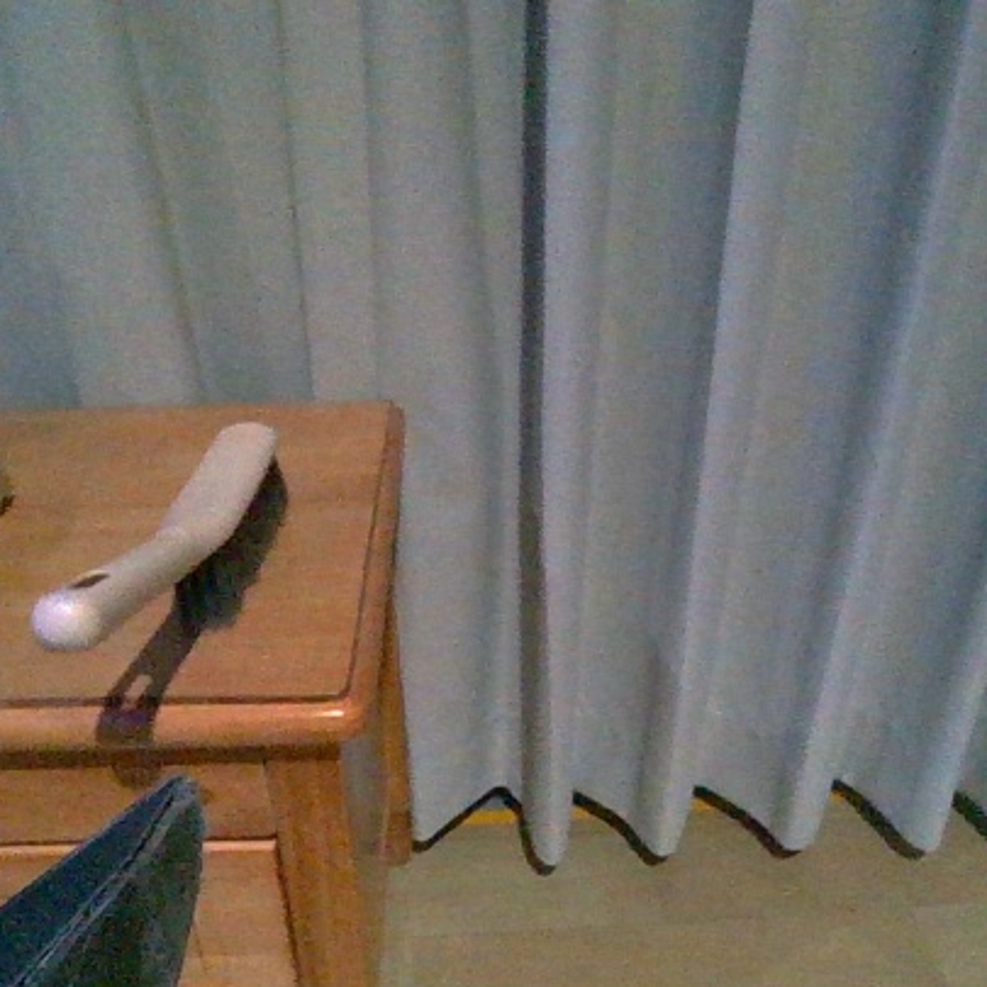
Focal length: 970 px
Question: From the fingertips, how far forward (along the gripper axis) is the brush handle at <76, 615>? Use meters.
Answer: 0.221 m from the fingertips.

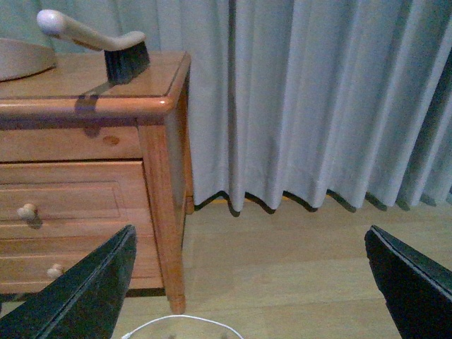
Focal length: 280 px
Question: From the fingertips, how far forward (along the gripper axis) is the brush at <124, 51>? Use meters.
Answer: 0.399 m from the fingertips.

